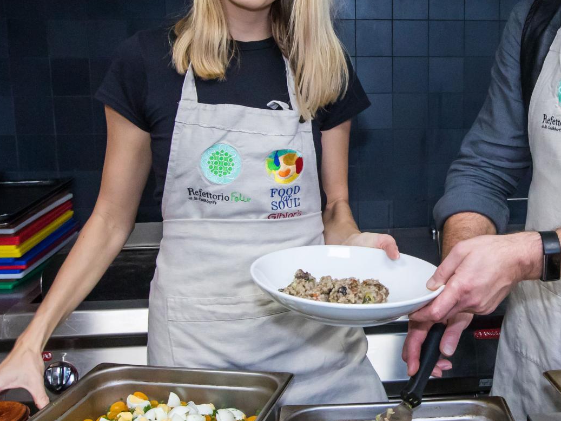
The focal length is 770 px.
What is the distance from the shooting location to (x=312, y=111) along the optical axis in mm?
2113

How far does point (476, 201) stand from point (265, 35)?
0.74 meters

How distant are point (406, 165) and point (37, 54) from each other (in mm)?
1615

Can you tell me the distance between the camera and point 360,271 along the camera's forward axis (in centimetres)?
177

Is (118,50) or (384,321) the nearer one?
(384,321)

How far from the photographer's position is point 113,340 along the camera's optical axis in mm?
2851

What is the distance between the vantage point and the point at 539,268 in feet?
4.70

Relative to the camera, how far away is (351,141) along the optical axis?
3.42 meters

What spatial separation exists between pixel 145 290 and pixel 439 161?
1.38 meters

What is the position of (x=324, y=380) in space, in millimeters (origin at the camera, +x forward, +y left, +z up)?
(2046, -122, -449)

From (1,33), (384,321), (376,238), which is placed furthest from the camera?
(1,33)

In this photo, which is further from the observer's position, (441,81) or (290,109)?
(441,81)

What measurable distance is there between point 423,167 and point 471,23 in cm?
68

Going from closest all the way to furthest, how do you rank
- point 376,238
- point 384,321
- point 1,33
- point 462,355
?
1. point 384,321
2. point 376,238
3. point 462,355
4. point 1,33

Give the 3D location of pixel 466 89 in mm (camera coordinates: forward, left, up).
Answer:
(3357, -832, 548)

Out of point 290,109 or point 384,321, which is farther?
point 290,109

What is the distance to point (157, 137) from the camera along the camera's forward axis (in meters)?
2.11

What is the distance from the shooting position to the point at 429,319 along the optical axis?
4.79 feet

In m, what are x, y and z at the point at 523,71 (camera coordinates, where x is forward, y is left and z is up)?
(1.97, -0.65, 0.38)

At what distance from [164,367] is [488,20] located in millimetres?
2325

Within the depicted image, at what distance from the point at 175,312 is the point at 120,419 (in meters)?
0.60

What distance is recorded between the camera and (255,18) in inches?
82.9

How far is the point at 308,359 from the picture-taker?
2048 mm
